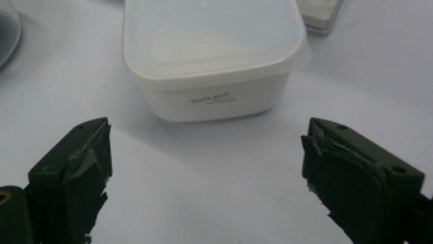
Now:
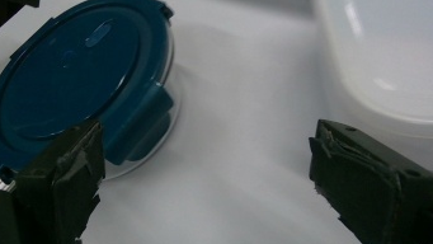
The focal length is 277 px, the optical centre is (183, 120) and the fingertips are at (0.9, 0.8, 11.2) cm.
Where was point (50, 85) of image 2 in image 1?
out of view
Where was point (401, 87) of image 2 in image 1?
[169, 58]
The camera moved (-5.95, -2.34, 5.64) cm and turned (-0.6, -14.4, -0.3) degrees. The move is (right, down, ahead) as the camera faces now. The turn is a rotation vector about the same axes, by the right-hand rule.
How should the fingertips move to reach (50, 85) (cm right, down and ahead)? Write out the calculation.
In image 1: out of view, so can't triangulate
Depth ≈ 18.6 cm
Right of the camera = (x - centre x) · depth / focal length = (50 - 183) · 18.6 / 277 = -8.9 cm
Down from the camera = (y - centre y) · depth / focal length = (85 - 120) · 18.6 / 277 = -2.4 cm
Offset = (right, down, depth) - fingertips = (-8.9, -2.4, 18.6) - (0.9, 0.8, 11.2) = (-9.8, -3.2, 7.4) cm
Between the fingers? no
